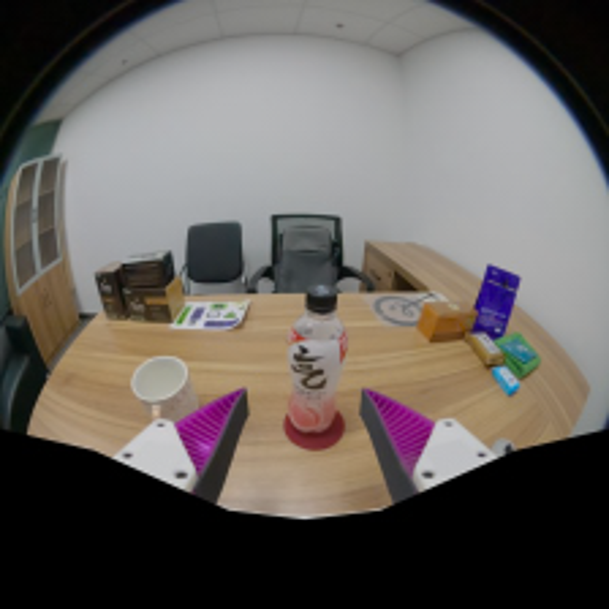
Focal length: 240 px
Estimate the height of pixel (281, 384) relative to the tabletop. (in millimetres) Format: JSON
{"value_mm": 0}
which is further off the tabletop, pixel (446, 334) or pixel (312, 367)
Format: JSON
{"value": "pixel (312, 367)"}
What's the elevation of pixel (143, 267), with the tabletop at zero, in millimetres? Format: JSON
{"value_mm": 152}
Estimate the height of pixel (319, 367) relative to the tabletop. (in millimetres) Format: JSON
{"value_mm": 140}
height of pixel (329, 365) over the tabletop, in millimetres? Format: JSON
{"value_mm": 142}
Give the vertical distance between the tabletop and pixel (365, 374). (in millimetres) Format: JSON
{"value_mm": 0}
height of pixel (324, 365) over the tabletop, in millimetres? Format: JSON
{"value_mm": 143}
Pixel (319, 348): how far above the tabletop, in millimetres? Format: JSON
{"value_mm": 163}
